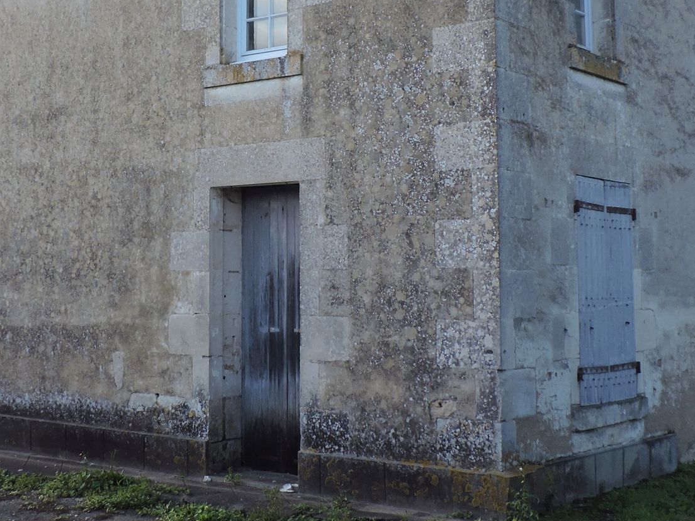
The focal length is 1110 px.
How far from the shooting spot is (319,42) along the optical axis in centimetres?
850

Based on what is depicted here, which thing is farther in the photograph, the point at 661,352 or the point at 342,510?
the point at 661,352

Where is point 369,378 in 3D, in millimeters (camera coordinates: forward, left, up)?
(8066, -144, -828)

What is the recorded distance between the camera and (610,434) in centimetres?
875

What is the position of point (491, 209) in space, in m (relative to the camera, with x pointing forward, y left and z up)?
(7.53, -0.96, 0.35)

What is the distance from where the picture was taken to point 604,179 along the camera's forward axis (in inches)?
350

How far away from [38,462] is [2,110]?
3476 millimetres

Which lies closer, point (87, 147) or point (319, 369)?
point (319, 369)

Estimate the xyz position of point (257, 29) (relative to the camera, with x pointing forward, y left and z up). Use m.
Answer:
(9.15, 0.75, 1.94)

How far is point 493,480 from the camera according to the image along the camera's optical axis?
748 centimetres

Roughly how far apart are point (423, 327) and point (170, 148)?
2948 mm

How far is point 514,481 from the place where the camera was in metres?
7.47

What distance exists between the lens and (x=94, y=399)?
9872mm

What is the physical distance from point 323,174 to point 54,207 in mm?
3164

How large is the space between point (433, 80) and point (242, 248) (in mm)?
2367

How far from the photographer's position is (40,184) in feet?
34.0

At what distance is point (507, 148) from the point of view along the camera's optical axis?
7.63 m

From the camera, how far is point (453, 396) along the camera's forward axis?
7.67 meters

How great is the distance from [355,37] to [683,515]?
4098 mm

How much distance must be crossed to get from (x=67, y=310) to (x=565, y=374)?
4.53 m

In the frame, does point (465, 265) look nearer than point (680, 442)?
Yes
